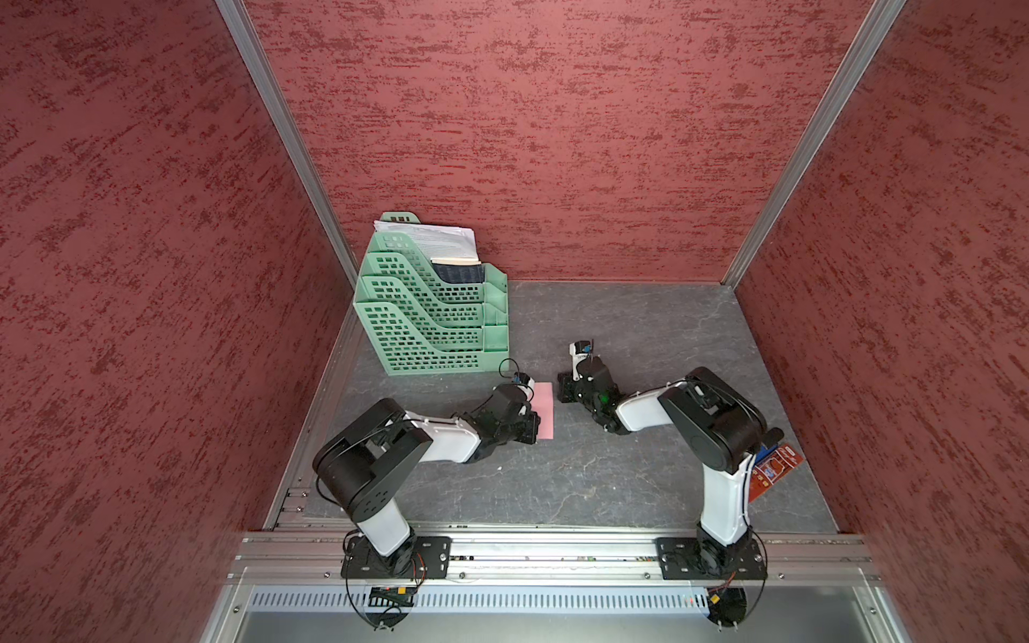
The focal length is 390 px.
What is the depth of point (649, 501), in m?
0.83
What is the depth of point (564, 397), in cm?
91.1
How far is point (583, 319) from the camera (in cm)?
114.5
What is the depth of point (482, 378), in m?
1.01
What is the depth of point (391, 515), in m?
0.58
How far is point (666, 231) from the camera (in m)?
1.12
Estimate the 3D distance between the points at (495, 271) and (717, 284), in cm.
71.9
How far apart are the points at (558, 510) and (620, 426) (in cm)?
23.6
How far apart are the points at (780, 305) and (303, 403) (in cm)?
127.4
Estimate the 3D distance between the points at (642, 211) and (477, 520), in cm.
86.8
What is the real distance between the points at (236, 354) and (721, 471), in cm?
86.4
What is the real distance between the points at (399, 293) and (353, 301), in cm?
11.1
